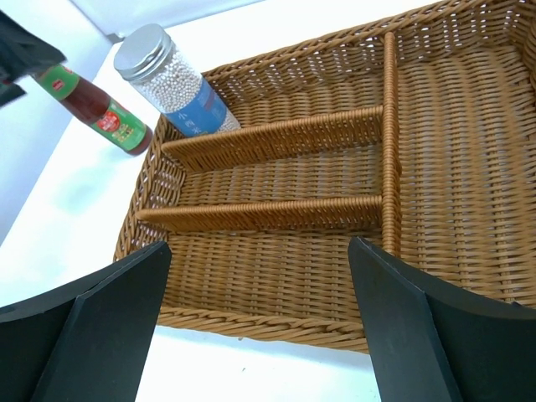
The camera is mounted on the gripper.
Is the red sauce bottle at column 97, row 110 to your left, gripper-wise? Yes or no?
yes

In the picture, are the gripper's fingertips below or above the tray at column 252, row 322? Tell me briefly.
In the picture, the gripper's fingertips are above the tray at column 252, row 322.

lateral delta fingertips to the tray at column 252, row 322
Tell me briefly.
Close to 0.8 cm to the left.

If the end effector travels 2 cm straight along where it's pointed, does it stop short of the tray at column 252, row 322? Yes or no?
no

